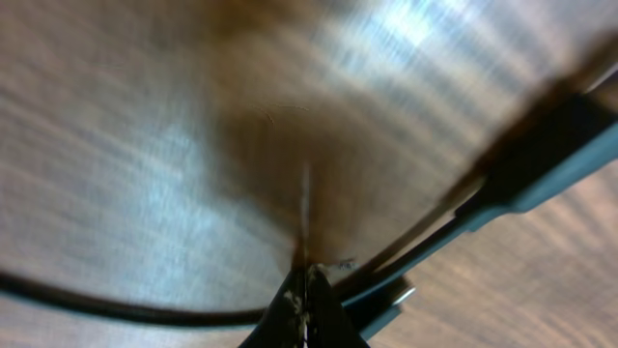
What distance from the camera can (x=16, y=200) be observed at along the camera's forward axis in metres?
0.077

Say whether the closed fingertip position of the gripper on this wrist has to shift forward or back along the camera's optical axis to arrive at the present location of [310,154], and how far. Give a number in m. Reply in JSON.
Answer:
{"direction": "back", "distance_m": 0.023}

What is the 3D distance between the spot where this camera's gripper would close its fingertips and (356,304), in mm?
20

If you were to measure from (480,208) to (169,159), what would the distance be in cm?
7.7

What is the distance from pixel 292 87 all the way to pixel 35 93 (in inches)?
2.03

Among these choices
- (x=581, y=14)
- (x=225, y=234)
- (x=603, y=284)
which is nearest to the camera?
(x=581, y=14)

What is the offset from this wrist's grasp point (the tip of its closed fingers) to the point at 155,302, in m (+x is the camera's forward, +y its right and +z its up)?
(0.005, -0.049, -0.007)

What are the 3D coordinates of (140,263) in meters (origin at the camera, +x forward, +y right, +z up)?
(0.090, -0.049, -0.026)

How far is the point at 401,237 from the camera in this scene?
89 millimetres

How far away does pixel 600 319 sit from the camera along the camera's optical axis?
0.118 metres

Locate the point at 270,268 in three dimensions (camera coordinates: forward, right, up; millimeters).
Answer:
(94, -12, -28)

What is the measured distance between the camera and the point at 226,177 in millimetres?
75

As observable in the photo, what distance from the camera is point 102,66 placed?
60 mm

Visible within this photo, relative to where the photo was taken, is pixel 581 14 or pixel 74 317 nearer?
pixel 581 14

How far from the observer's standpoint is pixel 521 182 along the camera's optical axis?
0.073 meters

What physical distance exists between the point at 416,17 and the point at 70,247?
4.08 inches

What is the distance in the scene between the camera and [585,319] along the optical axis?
0.385ft

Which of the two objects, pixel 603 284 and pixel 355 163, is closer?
pixel 355 163

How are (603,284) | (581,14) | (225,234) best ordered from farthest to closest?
1. (603,284)
2. (225,234)
3. (581,14)

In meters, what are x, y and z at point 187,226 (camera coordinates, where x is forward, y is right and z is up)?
(0.083, -0.033, -0.014)

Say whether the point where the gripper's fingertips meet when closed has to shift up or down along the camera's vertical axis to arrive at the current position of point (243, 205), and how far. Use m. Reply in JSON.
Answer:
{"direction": "up", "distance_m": 0.026}

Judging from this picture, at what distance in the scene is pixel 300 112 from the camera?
67mm

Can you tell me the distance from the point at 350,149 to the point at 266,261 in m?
0.043

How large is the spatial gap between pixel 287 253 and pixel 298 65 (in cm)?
5.3

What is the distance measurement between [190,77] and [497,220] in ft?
0.283

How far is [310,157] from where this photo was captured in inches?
2.87
